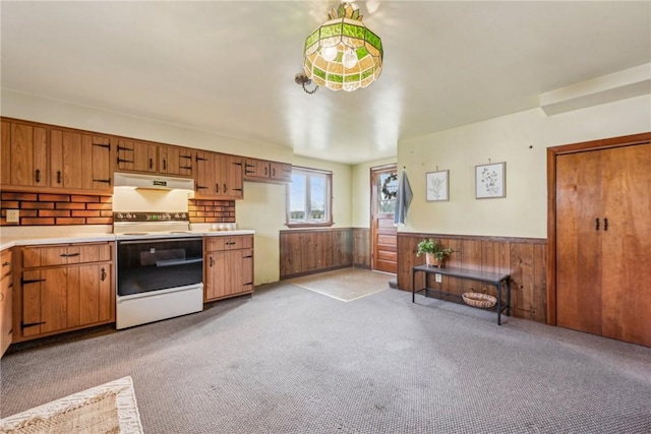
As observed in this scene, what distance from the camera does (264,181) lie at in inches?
181

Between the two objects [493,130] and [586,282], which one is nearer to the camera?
[586,282]

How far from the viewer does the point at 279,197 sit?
16.4ft

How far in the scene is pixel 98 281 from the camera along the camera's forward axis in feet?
9.18

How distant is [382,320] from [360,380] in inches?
47.2

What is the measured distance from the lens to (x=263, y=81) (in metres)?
2.48

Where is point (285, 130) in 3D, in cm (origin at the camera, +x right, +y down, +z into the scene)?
(-56, -120, 388)

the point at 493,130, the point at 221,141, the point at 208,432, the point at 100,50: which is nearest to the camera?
the point at 208,432

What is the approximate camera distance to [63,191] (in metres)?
2.91

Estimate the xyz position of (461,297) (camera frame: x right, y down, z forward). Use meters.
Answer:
(1.81, 1.07, 3.73)

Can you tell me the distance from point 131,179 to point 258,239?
2041mm

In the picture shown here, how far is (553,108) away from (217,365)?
3914mm

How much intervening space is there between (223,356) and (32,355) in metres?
1.62

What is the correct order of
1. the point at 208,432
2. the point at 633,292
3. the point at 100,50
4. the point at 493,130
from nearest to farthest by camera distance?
the point at 208,432, the point at 100,50, the point at 633,292, the point at 493,130

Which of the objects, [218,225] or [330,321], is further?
[218,225]

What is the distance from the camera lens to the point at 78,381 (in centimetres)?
200

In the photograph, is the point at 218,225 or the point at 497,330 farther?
the point at 218,225

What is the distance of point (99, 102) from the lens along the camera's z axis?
114 inches

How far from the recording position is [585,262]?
2.81 meters

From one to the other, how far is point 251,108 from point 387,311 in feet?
9.36

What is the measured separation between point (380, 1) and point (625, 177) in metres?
2.81

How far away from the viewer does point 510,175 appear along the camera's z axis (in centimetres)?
329

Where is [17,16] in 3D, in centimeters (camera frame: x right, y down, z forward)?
(-186, -121, 168)
